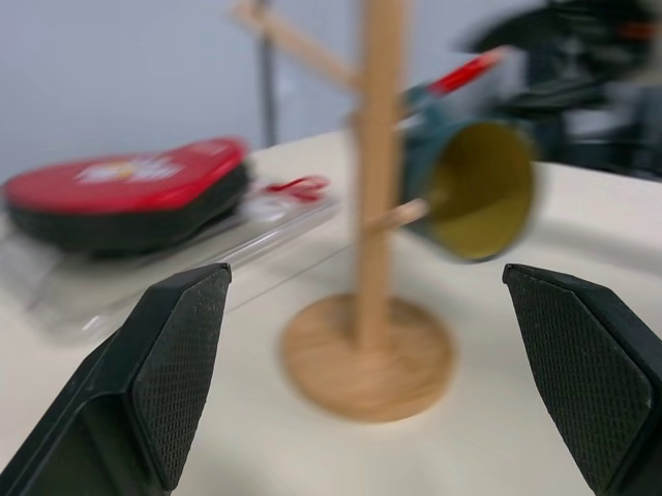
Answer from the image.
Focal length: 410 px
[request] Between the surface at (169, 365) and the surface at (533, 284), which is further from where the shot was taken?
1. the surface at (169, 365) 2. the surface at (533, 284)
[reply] 2. the surface at (533, 284)
